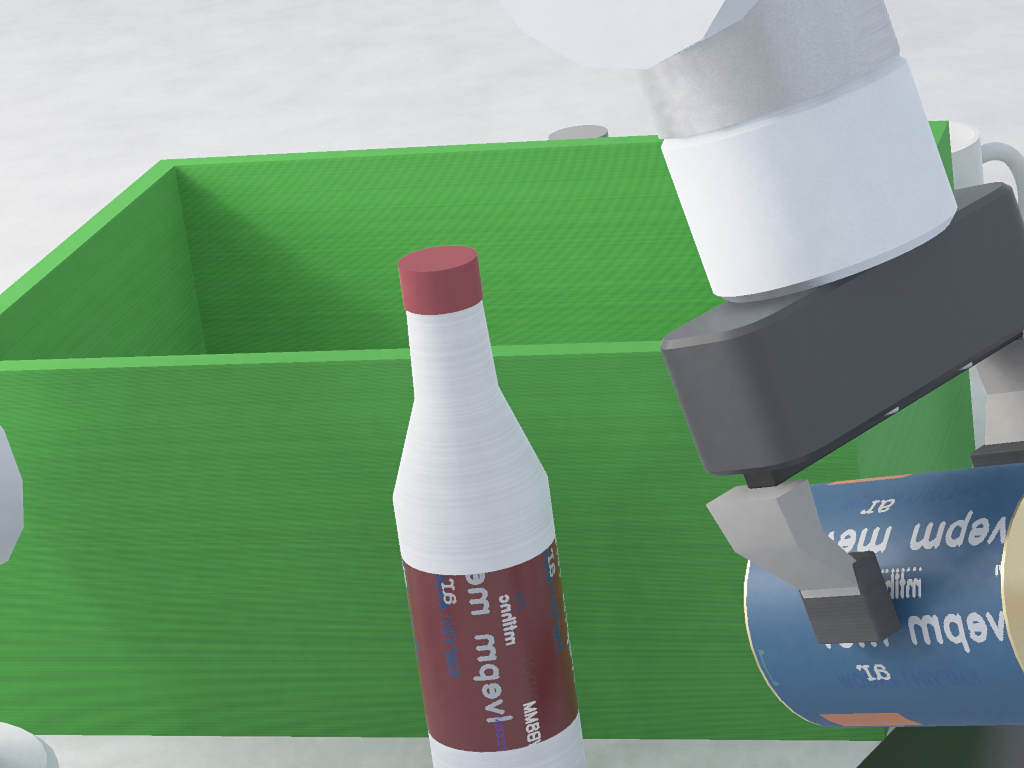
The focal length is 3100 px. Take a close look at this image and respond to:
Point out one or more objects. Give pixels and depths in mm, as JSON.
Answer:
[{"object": "bottle", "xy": [478, 542], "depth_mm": 1162}]

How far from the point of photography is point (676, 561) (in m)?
1.241

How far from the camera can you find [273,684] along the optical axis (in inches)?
51.62

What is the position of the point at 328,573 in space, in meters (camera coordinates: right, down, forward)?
(-0.076, 0.079, 1.284)

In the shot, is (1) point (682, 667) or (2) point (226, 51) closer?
(1) point (682, 667)

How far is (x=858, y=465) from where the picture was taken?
120.5 cm

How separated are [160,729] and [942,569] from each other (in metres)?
0.558

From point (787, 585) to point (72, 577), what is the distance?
0.494 meters

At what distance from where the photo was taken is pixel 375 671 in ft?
4.251

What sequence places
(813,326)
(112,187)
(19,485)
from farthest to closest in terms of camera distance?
(112,187) > (19,485) > (813,326)

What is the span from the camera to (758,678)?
1.251 meters

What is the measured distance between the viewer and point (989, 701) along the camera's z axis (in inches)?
33.88

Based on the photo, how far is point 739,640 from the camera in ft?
4.089

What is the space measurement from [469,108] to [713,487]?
105.4 centimetres

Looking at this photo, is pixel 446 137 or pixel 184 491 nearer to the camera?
pixel 184 491

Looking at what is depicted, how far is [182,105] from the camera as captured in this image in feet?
7.741

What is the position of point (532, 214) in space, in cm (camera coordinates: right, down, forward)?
(1.0, -8.3, 151.5)

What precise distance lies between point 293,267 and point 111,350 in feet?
0.407
